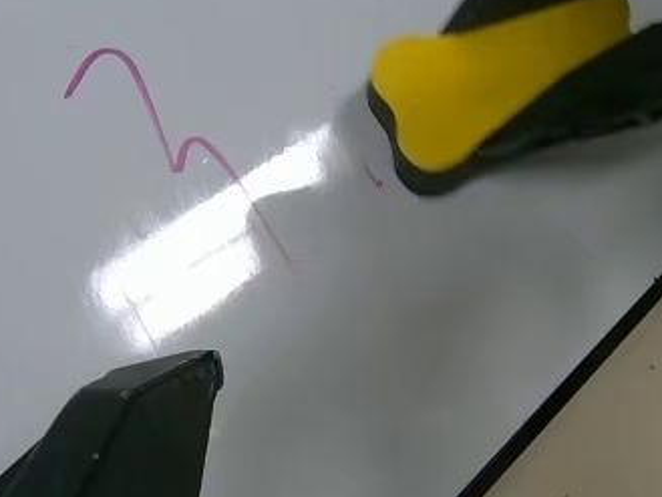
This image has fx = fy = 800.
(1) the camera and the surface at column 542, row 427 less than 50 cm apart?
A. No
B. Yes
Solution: B
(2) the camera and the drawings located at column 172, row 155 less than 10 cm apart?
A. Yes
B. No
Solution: B
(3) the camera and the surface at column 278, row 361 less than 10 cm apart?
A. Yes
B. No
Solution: B
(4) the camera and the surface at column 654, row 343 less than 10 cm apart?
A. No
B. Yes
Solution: A
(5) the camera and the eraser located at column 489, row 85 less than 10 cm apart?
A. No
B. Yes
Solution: A
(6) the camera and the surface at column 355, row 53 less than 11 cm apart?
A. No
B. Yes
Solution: A
